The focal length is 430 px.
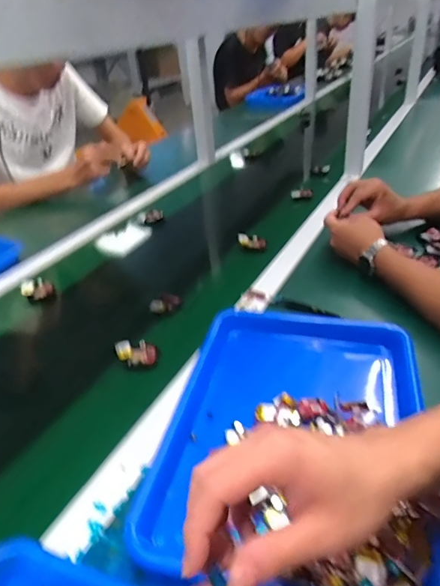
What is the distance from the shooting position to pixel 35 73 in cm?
109.1

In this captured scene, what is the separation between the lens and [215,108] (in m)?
2.372

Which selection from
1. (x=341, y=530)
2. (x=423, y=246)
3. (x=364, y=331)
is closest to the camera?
(x=341, y=530)

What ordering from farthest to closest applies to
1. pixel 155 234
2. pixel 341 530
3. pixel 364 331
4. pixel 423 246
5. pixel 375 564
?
pixel 155 234, pixel 423 246, pixel 364 331, pixel 375 564, pixel 341 530

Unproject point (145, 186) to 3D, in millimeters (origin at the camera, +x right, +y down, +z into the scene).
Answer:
(-211, -304, 1218)

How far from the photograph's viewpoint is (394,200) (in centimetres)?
73.2

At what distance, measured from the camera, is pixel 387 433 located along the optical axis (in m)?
0.285

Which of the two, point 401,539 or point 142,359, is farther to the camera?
point 142,359

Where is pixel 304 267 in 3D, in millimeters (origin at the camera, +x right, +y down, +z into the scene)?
(144, -44, 727)

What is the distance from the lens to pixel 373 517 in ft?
0.783

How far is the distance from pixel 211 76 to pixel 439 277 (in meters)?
2.027

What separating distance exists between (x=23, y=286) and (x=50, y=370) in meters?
1.034

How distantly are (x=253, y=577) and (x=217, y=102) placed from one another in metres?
2.405

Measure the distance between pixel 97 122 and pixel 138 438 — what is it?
112.8 centimetres

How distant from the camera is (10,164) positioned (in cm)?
117.7

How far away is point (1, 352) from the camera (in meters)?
1.578

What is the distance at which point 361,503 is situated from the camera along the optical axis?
23.8 centimetres

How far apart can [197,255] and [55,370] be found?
2.403 ft

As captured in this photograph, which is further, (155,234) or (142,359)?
(155,234)

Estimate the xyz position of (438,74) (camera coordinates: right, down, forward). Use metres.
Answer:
(0.971, -0.973, 1.886)

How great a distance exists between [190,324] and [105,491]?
1.110 meters

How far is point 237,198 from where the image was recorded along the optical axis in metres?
1.292

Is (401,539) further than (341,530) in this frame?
Yes
